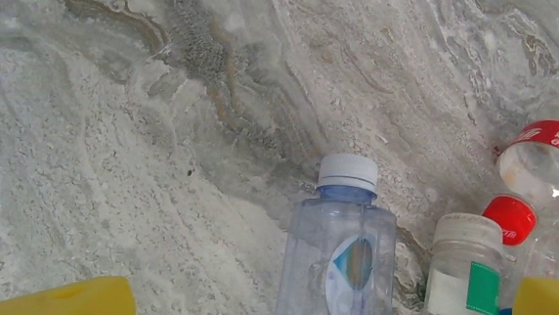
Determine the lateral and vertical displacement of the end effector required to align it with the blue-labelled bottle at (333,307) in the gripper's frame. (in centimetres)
right 0.7 cm and down 9.3 cm
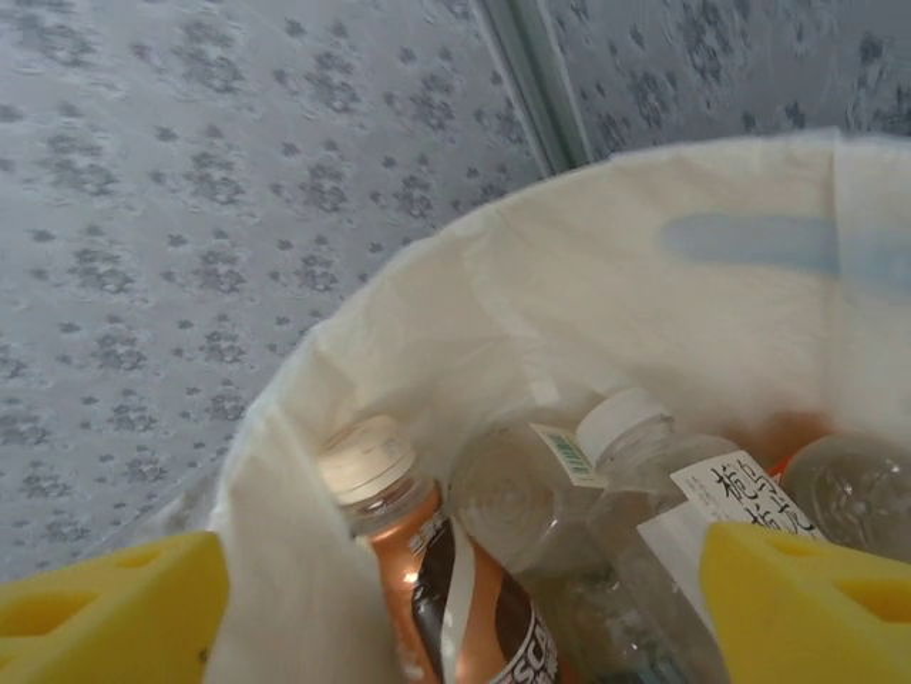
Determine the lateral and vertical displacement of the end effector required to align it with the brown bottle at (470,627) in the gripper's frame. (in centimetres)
right 0.4 cm and down 9.6 cm
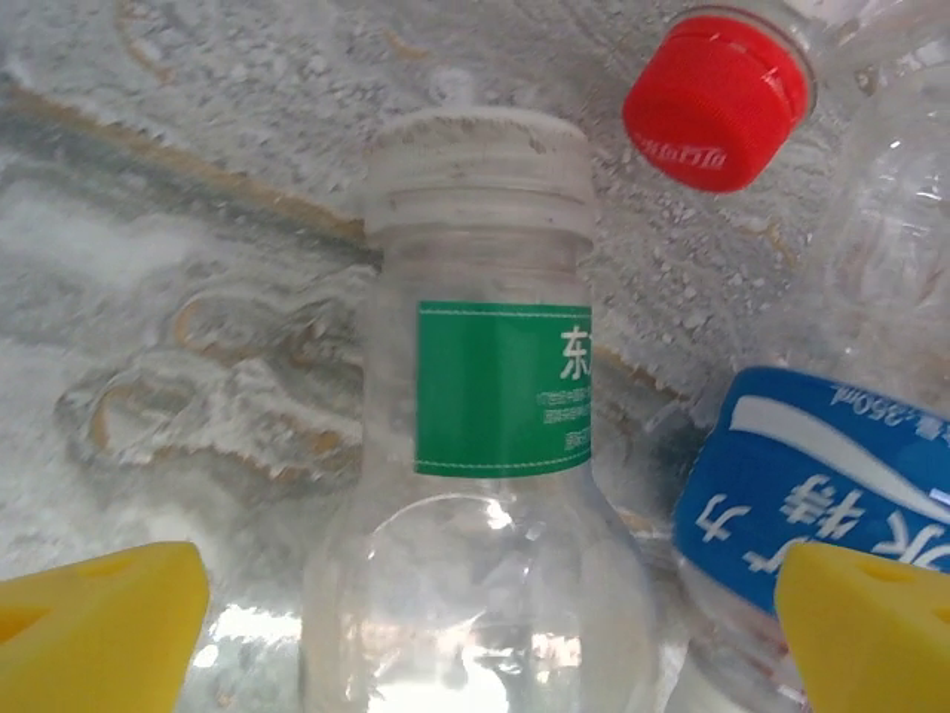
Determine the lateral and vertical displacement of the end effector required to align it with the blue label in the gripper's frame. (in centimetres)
right 5.8 cm and up 0.9 cm
